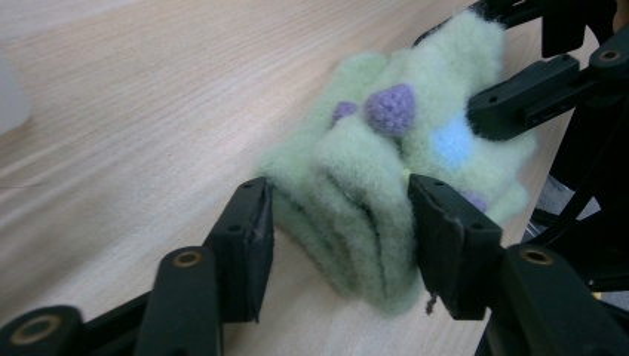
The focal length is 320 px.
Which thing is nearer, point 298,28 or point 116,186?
point 116,186

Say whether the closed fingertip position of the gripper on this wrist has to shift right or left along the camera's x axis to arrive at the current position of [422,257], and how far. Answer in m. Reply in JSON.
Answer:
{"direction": "right", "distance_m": 0.019}

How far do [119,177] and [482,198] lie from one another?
11.3cm

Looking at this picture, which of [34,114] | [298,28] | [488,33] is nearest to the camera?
[34,114]

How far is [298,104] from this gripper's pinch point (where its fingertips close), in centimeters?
4.9

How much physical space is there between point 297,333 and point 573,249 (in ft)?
1.188

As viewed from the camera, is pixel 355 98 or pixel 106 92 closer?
pixel 106 92

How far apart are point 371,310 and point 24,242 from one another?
0.349 ft

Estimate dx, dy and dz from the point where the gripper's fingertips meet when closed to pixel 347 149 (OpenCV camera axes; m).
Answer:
(0.000, -0.016, -0.018)

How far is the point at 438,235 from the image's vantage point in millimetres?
76

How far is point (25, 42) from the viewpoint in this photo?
0.335ft

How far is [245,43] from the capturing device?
0.455 ft

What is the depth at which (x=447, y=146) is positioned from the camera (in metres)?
0.112

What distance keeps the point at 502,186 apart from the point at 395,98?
1.81 inches

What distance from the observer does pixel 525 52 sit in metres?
0.245

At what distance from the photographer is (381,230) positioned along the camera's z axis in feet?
0.285

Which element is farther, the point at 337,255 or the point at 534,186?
the point at 534,186

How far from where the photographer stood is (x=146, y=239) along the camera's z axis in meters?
0.095

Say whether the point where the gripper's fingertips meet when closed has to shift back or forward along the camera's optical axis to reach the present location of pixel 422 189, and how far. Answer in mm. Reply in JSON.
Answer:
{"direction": "back", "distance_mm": 28}

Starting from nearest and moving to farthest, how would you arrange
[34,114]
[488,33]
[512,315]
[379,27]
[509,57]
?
[512,315]
[34,114]
[488,33]
[379,27]
[509,57]

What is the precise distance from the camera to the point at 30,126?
0.308ft

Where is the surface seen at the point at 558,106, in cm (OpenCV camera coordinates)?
(9.2, -2.7, 12.0)

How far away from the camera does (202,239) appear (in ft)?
0.334

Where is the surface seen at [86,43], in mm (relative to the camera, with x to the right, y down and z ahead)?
(-79, -46, 110)

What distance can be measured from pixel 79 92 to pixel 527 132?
6.75 inches

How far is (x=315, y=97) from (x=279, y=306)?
88 millimetres

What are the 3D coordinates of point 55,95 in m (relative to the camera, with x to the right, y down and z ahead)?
(-0.081, -0.026, 0.100)
